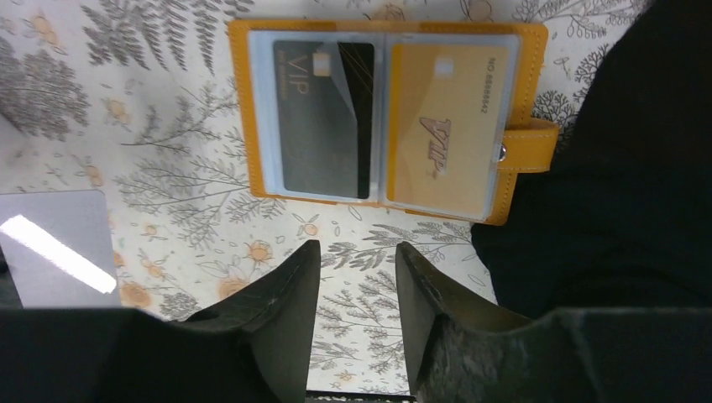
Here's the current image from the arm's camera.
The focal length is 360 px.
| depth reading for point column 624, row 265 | 17.1 cm |
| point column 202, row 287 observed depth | 29.6 cm |
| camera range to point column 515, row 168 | 18.2 cm |
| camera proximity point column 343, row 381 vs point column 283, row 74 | Point column 283, row 74 |
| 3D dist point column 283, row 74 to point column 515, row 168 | 13.0 cm |
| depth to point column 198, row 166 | 24.3 cm |
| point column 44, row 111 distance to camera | 24.8 cm |
